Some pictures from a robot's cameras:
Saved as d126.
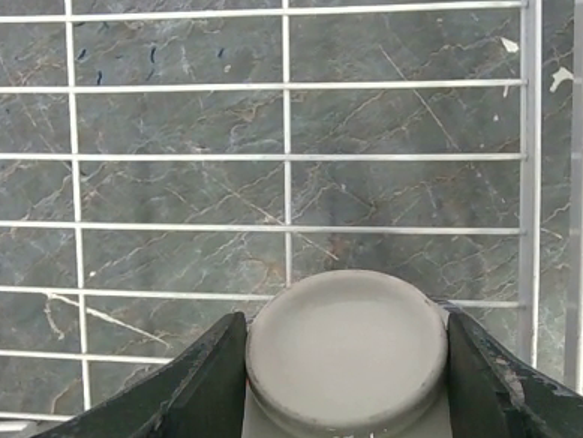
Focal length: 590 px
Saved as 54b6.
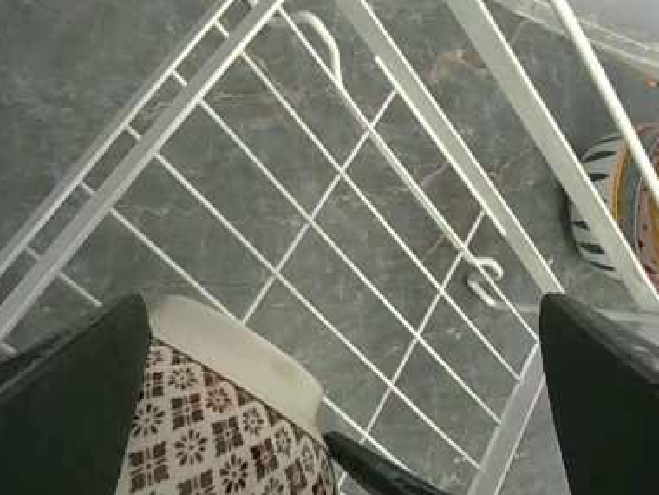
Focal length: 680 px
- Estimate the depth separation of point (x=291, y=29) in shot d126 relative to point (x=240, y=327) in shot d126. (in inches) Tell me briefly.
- 5 in, approximately.
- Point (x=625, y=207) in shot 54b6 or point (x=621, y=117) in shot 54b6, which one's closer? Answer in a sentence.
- Point (x=621, y=117) in shot 54b6 is nearer.
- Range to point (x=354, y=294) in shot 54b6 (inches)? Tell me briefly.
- Estimated at 14 in.
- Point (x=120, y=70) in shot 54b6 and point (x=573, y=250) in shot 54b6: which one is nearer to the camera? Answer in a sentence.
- Point (x=120, y=70) in shot 54b6 sits closer.
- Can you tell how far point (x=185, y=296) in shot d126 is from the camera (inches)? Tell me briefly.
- Roughly 11 in from the viewpoint.
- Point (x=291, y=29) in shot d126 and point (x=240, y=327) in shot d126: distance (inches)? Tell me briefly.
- approx 6 in
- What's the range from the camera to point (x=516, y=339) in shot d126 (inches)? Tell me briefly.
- Close to 10 in.
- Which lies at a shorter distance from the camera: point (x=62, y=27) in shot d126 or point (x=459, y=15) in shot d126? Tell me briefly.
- Point (x=459, y=15) in shot d126.
